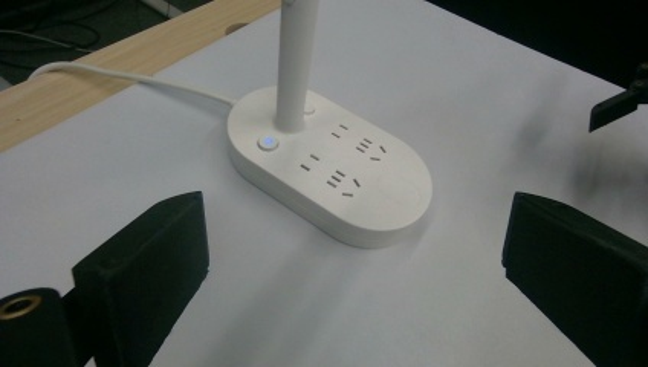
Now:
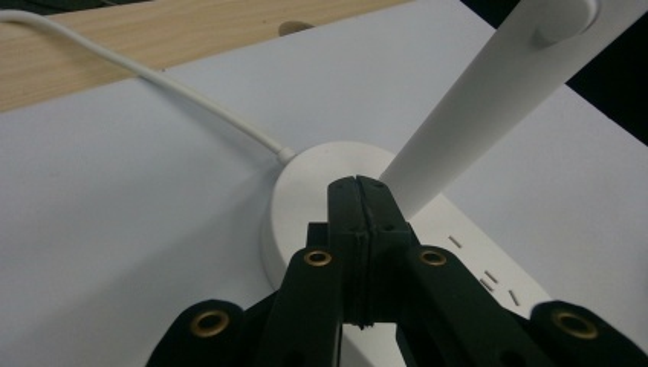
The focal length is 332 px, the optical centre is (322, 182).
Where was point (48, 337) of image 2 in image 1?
[128, 211]
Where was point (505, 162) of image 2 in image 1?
[402, 83]
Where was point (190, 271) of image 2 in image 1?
[192, 175]
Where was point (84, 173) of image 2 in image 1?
[122, 139]
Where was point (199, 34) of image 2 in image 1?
[170, 49]
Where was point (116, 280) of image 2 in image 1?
[154, 184]
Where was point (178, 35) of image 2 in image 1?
[156, 53]
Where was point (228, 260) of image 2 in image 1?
[213, 167]
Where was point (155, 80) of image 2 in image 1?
[148, 81]
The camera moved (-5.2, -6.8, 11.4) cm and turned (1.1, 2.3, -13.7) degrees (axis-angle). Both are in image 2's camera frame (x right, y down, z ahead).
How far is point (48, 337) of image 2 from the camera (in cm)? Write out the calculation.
In image 1: (128, 211)
Lens distortion: small
Without the rotation = (128, 211) rotated by (-1.1, -2.3, 13.7) degrees = (108, 169)
Shift in y = 169 - 337 = -168 px
Pixels from centre = 169 - 182 = -13 px
Depth = (focal length × move down - pixels from centre × move ahead) / shift = (332 × (-6.8) - (-13) × 11.4) / (-168) = (-2257.6 - (-148.2)) / (-168) = -2109.4 / (-168) = 12.6 cm
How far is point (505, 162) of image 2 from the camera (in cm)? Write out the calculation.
In image 1: (402, 83)
Lens distortion: small
Without the rotation = (402, 83) rotated by (-1.1, -2.3, 13.7) degrees = (408, 111)
Shift in x = 408 - 505 = -97 px
Pixels from centre = 408 - 322 = 86 px
Depth = (focal length × move right - pixels from centre × move ahead) / shift = (332 × (-5.2) - 86 × 11.4) / (-97) = (-1726.4 - 980.4) / (-97) = -2706.8 / (-97) = 27.9 cm
